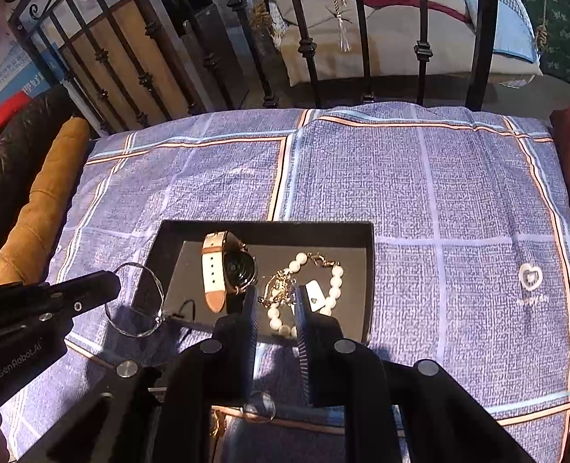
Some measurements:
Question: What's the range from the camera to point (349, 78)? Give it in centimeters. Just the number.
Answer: 87

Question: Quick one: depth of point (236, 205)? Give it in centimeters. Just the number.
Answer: 30

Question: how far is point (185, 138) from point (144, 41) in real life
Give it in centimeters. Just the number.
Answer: 39

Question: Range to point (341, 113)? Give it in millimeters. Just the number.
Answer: 307

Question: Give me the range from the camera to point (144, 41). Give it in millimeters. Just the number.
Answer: 490

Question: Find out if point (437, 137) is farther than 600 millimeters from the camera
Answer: no

